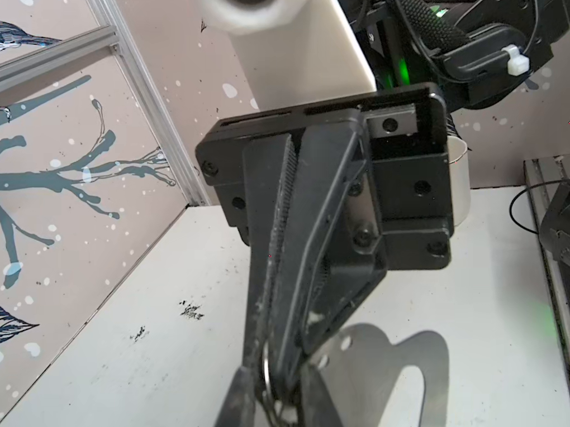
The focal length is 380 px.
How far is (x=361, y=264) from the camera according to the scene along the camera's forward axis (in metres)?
0.150

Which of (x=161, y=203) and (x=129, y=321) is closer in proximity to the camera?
(x=129, y=321)

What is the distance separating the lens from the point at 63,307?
710mm

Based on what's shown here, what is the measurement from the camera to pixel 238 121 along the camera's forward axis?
0.164 meters

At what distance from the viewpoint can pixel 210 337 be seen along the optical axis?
576 mm

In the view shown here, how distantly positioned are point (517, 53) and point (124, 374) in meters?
0.604

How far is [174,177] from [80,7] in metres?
0.405

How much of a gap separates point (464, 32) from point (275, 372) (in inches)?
8.06

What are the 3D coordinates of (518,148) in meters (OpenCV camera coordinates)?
(0.389, -0.105, 0.635)

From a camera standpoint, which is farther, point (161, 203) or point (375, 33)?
point (161, 203)

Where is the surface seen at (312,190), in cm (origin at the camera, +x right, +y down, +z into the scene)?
(0.9, -0.7, 12.1)

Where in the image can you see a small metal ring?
[266, 377]

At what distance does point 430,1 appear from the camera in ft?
0.821

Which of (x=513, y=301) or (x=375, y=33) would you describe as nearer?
(x=375, y=33)

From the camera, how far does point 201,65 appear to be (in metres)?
0.749

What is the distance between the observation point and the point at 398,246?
159 millimetres

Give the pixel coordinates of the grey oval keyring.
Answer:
(276, 420)

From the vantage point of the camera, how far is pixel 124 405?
0.533m

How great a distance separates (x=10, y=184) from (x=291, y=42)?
2.262ft
